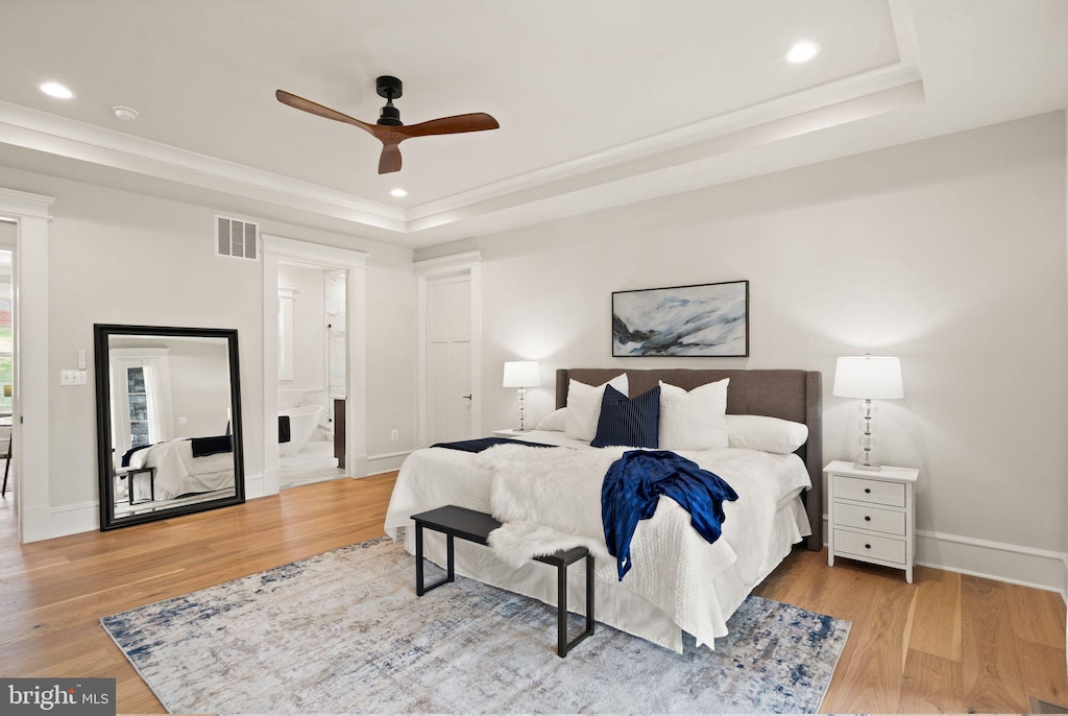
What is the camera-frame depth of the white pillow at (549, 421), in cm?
454.3
